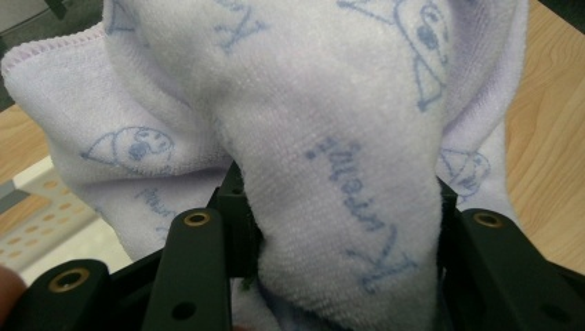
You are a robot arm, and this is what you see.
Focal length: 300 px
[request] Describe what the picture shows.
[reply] A black gripper holds a pale lavender towel with blue cartoon prints above a light wooden surface, with part of a white perforated container at the left.
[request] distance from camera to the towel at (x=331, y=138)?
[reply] about 6 centimetres
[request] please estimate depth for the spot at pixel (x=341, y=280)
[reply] about 7 centimetres
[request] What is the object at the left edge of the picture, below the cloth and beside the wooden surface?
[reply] It is a white plastic basket or tray with holes in it.
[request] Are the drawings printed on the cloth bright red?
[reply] No, the drawings printed on the cloth are blue.
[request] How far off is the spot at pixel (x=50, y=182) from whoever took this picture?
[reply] about 22 centimetres
